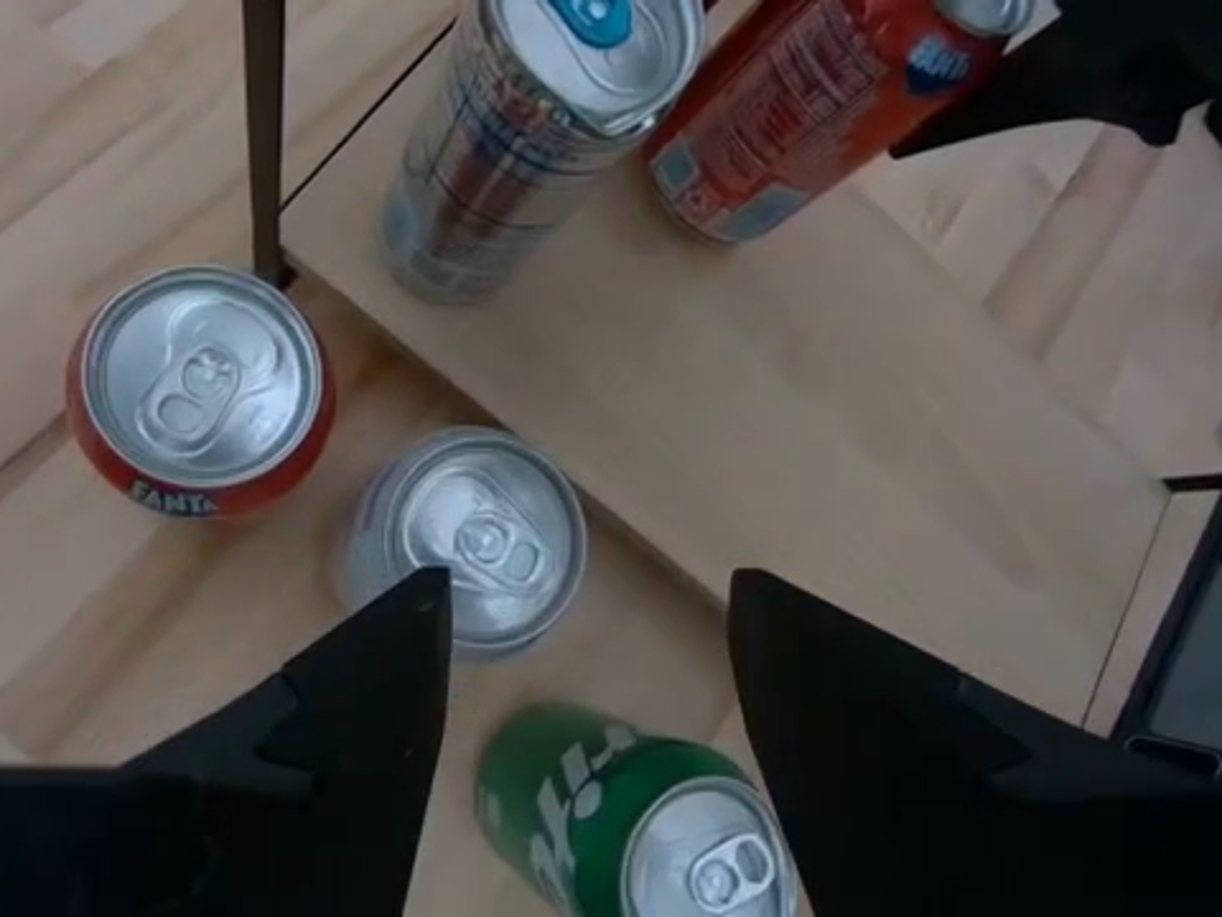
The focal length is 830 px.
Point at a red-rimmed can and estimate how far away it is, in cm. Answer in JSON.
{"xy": [199, 380], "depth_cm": 19.7}
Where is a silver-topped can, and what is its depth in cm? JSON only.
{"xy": [472, 508], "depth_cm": 21.6}
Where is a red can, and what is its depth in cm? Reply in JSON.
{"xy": [828, 72], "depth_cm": 23.9}
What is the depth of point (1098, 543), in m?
0.395
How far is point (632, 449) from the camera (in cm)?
31.9
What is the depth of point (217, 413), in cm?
19.7
